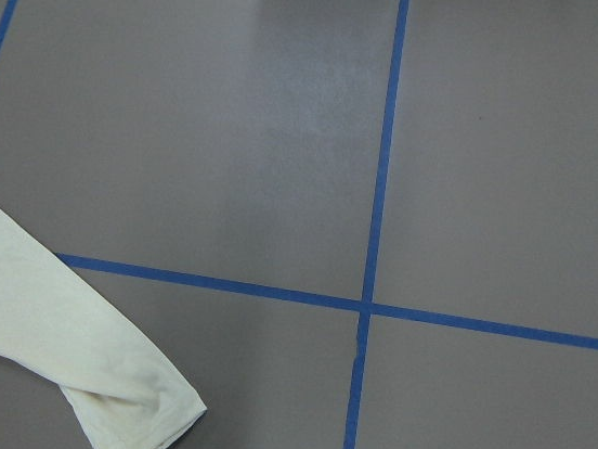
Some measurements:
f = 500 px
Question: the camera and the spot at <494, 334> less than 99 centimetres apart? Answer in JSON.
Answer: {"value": true}

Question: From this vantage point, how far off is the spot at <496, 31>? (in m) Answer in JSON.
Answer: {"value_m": 0.530}

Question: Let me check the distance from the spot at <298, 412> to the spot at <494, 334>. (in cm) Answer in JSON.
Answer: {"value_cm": 18.9}

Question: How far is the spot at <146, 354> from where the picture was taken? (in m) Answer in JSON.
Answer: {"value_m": 0.438}

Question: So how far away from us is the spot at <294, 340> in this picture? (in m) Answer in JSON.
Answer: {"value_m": 0.446}

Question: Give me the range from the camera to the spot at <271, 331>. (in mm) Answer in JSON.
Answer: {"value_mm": 448}

